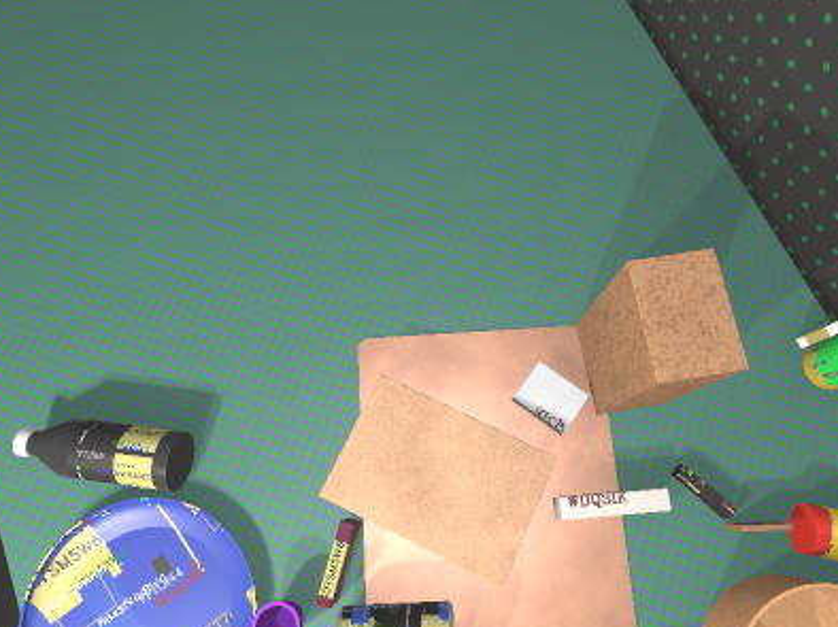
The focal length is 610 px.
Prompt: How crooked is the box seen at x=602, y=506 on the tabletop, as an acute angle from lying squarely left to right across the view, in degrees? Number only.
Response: 4

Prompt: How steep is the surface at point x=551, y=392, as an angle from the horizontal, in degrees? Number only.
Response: 0

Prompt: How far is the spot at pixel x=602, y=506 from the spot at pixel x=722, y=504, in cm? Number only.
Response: 13.1

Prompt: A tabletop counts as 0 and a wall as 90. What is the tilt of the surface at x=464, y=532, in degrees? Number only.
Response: 0

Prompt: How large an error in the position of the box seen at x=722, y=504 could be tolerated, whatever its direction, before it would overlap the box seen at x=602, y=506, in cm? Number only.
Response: 2.4

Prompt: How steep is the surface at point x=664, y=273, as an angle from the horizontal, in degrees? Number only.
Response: 0

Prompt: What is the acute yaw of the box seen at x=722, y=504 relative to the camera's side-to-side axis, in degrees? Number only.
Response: 43

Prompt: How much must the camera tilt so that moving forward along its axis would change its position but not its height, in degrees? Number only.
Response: 73

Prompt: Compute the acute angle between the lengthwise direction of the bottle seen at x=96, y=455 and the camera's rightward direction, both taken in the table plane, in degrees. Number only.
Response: 8

